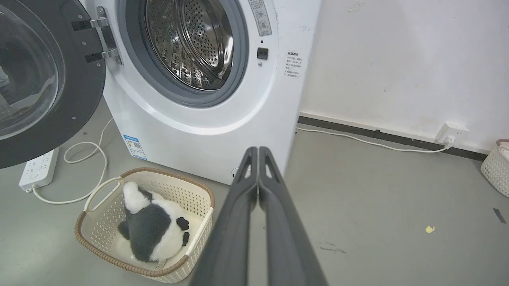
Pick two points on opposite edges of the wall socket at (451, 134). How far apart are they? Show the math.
True span ≈ 11.7 cm
Opposite edges: (439, 131), (466, 138)
Apparent span = √((466 - 439)² + (138 - 131)²) = 28 px
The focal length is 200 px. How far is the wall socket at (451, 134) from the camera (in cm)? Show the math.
Distance = focal length × true span / apparent span = 200 × 11.7 / 28 = 83.6 cm
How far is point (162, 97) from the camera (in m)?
0.562
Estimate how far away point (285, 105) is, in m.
0.433
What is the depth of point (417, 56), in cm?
74.0
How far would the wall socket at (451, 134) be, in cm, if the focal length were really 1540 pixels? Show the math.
Distance = focal length × true span / apparent span = 1540 × 11.7 / 28 = 643.5 cm
